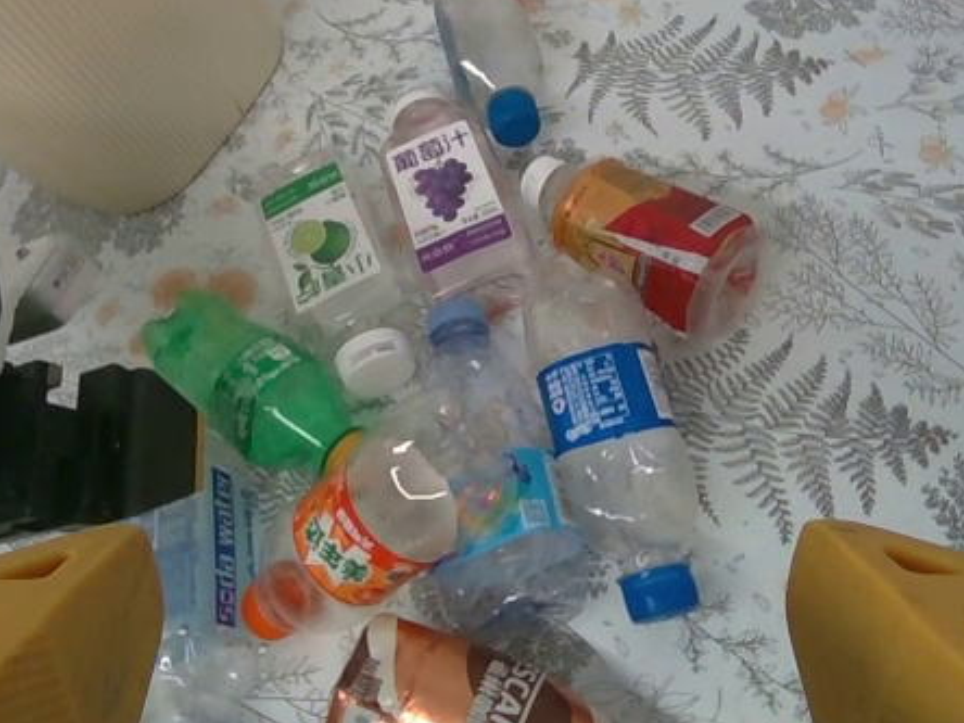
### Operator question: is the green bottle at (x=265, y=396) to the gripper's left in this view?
Yes

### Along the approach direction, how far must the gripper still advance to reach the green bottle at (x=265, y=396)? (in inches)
10.9

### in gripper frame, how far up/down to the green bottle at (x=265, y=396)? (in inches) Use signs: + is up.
-7.0

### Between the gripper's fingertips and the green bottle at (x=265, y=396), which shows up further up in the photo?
The green bottle at (x=265, y=396)

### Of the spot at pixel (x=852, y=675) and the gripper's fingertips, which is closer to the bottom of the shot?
The spot at pixel (x=852, y=675)

